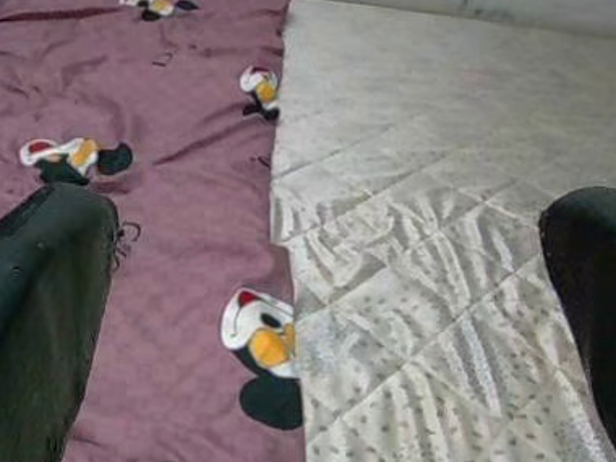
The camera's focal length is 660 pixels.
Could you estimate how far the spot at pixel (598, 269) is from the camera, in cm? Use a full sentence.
The z-distance from the camera to the spot at pixel (598, 269) is 9.1 cm.
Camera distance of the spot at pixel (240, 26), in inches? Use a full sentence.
From the viewpoint of this photo, the spot at pixel (240, 26) is 41.8 in away.
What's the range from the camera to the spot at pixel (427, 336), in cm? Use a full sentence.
Seen from the camera, the spot at pixel (427, 336) lies at a depth of 63.0 cm.
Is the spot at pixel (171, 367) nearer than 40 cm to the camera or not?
no
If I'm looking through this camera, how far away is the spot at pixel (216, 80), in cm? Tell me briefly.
The spot at pixel (216, 80) sits 89.8 cm from the camera.
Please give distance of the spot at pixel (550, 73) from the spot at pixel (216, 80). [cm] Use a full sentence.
The distance of the spot at pixel (550, 73) from the spot at pixel (216, 80) is about 65.2 cm.
